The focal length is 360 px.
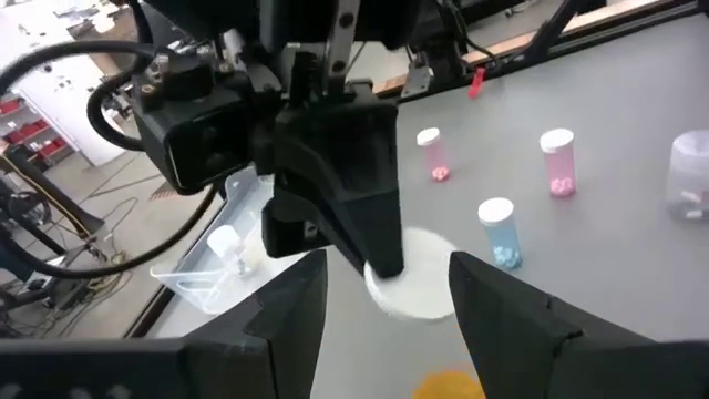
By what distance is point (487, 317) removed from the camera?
3.22 inches

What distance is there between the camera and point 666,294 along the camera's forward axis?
238mm

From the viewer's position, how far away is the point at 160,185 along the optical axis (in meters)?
3.687

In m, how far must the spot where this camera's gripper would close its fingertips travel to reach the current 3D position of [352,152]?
0.070

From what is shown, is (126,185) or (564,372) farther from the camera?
(126,185)

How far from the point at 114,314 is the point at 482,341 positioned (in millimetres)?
2693

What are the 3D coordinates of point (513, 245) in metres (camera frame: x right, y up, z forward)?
(0.126, -0.035, 0.290)

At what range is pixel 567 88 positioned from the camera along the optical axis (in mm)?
473

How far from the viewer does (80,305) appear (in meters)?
2.480

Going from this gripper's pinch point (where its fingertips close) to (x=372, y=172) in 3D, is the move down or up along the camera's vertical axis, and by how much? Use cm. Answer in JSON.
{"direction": "up", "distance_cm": 3.3}

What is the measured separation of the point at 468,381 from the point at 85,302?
308.2cm

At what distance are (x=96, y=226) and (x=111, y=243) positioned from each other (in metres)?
0.350

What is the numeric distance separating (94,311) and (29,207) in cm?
126.2

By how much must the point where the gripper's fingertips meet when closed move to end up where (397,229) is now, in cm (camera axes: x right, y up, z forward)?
(0.6, 0.8, 4.1)

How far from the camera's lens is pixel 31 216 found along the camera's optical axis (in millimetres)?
2976

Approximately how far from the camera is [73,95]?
168.12 inches

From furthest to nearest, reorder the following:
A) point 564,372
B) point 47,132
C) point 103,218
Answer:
point 47,132, point 103,218, point 564,372

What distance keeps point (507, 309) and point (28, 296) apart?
142.45 inches

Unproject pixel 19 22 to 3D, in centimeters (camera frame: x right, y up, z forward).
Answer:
(-367.0, 195.2, 386.7)

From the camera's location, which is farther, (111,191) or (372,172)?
(111,191)

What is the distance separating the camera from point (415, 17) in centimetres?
14.6

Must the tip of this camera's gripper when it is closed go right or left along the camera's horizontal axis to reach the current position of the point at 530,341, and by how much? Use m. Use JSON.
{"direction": "right", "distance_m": 0.022}

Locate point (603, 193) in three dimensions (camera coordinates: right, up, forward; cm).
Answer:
(22.3, 0.8, 32.2)

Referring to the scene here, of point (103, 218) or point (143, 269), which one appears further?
point (103, 218)

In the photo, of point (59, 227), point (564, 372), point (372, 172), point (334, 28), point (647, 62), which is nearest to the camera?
point (564, 372)

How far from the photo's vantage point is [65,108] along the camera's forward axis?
167.37 inches

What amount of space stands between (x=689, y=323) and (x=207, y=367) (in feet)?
0.957
